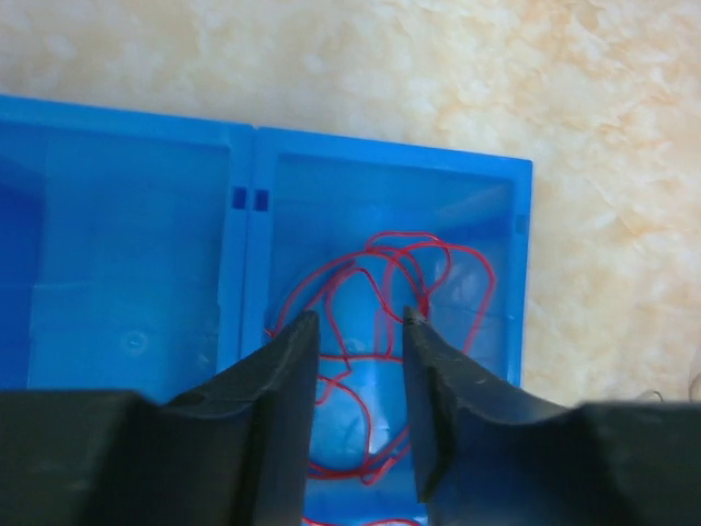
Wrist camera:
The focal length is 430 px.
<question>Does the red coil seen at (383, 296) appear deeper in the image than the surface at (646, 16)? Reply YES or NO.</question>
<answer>NO</answer>
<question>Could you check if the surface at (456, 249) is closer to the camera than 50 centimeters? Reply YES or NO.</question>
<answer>YES</answer>
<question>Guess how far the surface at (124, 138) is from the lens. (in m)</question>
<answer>Around 0.200 meters.</answer>
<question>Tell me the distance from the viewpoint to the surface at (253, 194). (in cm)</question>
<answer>The surface at (253, 194) sits about 20.8 centimeters away.</answer>
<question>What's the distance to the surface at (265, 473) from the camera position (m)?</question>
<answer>It's about 0.069 meters away.</answer>
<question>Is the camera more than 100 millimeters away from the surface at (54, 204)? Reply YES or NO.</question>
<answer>YES</answer>
